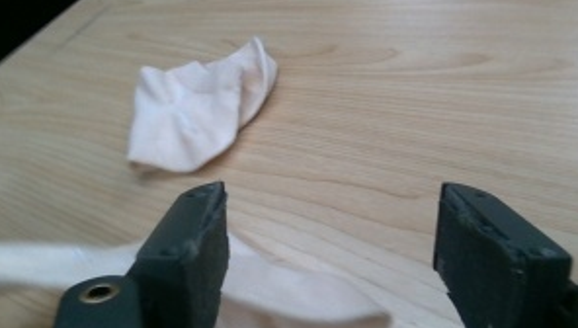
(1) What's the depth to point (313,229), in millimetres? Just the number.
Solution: 184
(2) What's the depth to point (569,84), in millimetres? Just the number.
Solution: 191
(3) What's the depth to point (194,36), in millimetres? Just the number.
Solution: 349
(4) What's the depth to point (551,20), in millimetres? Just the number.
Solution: 223
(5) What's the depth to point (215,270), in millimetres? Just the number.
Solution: 88
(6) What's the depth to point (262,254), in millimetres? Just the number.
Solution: 184
